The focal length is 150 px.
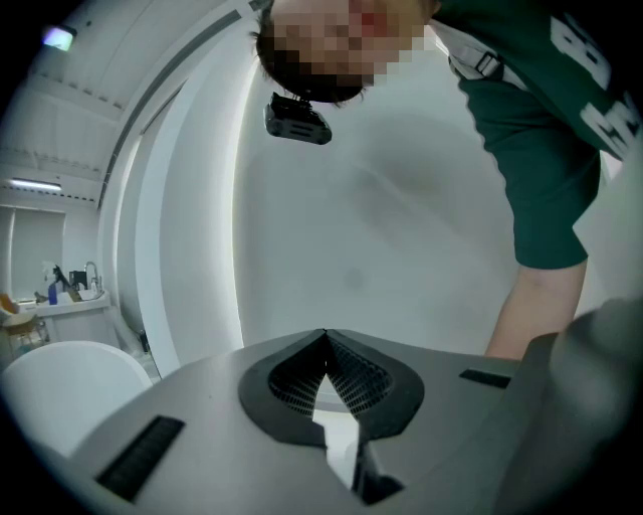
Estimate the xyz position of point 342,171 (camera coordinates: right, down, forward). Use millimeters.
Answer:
(41, -179, 288)

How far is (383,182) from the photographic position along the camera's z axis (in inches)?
10.58

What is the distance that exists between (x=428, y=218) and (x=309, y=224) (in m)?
0.24

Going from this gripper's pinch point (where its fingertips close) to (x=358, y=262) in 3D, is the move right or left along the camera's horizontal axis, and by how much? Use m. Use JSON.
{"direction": "right", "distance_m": 0.065}

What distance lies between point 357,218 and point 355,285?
137mm

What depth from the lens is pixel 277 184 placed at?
1.088 ft

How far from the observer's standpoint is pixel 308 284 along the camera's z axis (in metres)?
0.34

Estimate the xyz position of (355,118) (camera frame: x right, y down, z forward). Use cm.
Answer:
(7.4, -31.7, 26.8)

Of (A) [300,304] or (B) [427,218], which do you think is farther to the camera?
(A) [300,304]

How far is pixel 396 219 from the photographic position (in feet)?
0.90

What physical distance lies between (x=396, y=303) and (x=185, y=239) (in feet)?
1.76

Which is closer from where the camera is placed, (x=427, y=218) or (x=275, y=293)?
(x=427, y=218)

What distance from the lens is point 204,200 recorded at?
1.089 ft

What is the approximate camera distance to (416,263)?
0.27 m

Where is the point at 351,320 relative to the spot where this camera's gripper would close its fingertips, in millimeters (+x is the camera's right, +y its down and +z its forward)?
(57, 89, 217)

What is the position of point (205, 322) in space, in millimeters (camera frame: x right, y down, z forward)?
(-360, 199, 378)

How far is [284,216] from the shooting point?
1.103 feet

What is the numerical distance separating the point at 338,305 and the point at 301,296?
0.09 meters

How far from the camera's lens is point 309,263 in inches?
13.12

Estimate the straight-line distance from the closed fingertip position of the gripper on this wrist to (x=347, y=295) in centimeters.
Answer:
21.6

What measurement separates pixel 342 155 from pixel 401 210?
169mm

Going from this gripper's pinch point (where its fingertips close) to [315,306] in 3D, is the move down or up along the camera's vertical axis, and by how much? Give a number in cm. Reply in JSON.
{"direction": "down", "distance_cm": 5.9}

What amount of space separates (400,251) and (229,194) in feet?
1.51

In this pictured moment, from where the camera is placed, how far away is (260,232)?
1.172 ft
